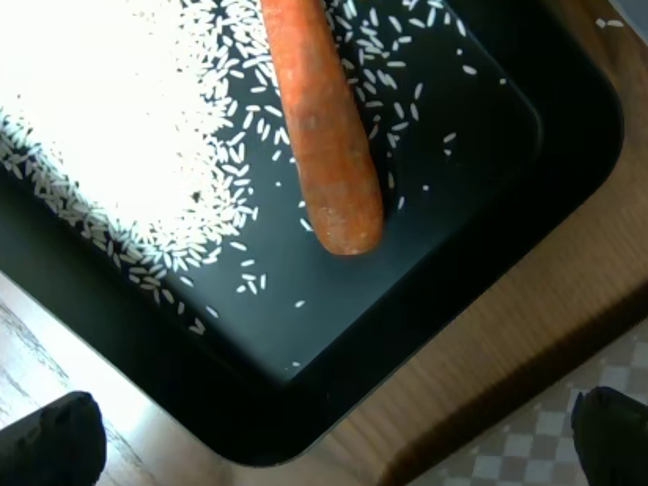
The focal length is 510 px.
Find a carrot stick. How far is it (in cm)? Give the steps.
Pixel: (329, 143)
Edge pixels: (283, 109), (349, 93)
Size in the image = √((349 − 283)² + (109 − 93)²) = 68 px
True size ≈ 2.4 cm
Depth = focal length × true size / size in the image = 510 × 2.4 / 68 = 18.0 cm
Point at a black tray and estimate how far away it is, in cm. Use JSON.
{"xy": [257, 414], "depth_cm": 21.5}
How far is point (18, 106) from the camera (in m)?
0.192
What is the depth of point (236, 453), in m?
0.185
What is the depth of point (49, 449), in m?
0.082
